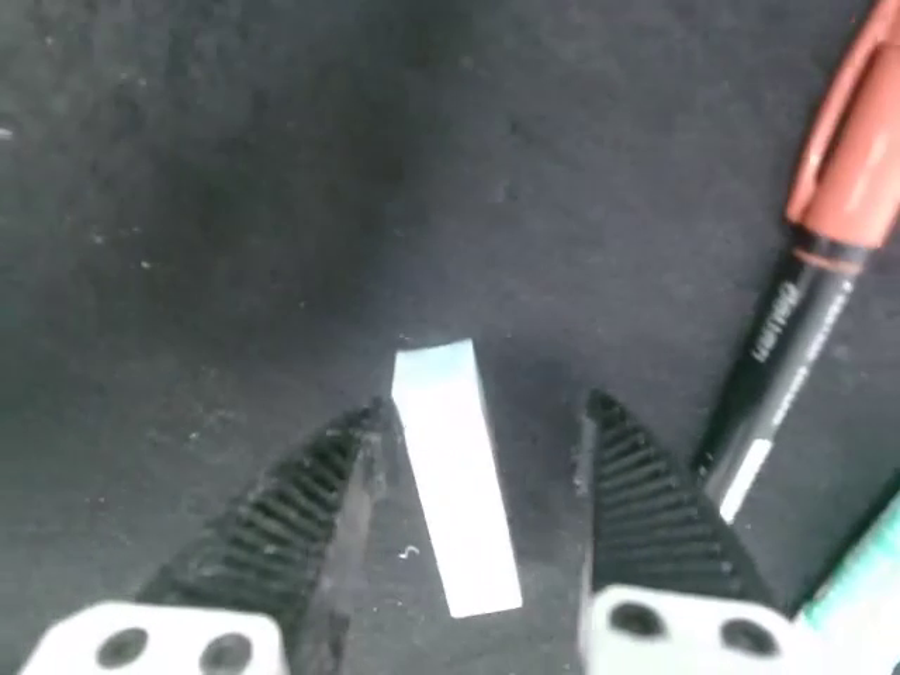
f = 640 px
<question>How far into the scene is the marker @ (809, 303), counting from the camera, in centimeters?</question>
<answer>Somewhere near 10.7 cm.</answer>
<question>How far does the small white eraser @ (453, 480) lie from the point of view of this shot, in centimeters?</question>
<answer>Maybe 12.1 cm.</answer>
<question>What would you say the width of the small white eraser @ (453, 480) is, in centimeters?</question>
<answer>1.5 cm wide.</answer>
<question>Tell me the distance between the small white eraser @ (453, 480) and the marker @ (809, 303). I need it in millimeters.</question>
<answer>They're about 69 mm apart.</answer>
